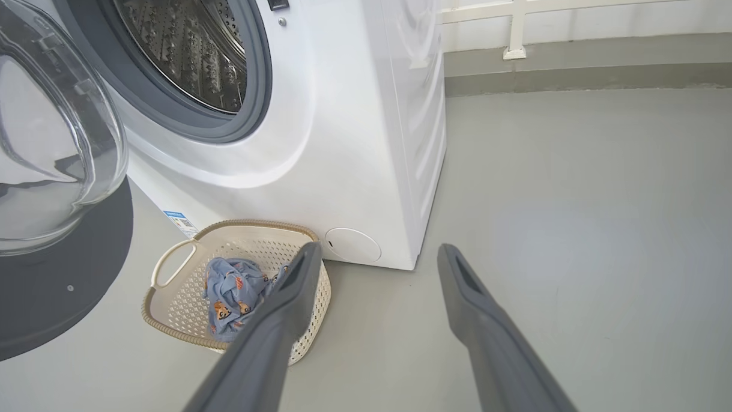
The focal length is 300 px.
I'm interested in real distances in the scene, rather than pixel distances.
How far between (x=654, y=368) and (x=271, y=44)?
2.074ft

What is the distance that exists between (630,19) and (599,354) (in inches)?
45.48

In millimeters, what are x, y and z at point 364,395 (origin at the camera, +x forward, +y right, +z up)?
(441, -1, -279)

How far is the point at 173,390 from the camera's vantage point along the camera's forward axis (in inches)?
20.21

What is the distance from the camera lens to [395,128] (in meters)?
0.387

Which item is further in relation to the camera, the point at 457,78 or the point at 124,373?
the point at 457,78

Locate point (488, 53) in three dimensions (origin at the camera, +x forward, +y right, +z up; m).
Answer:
(1.091, 0.459, 0.571)

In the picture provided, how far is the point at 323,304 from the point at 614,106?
3.092ft

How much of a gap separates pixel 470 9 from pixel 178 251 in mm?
1165

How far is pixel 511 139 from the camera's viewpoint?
2.641 feet

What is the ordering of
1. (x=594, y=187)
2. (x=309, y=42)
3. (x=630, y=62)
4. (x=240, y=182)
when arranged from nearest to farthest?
(x=309, y=42), (x=240, y=182), (x=594, y=187), (x=630, y=62)

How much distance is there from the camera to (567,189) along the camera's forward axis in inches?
24.85

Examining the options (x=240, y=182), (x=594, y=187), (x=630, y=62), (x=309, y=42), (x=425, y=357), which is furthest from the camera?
(x=630, y=62)

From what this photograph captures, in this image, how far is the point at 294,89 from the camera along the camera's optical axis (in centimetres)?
37.0

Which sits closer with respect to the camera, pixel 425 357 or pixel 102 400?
pixel 425 357

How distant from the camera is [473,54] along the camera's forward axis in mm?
1115

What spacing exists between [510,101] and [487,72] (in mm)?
126

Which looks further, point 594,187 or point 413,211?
point 594,187

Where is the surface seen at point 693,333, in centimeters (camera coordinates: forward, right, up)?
(38.8, 45.6, -17.8)

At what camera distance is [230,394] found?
0.062m

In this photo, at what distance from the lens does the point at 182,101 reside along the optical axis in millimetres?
521

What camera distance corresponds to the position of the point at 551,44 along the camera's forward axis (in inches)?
41.66

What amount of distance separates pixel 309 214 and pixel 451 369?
0.328 meters
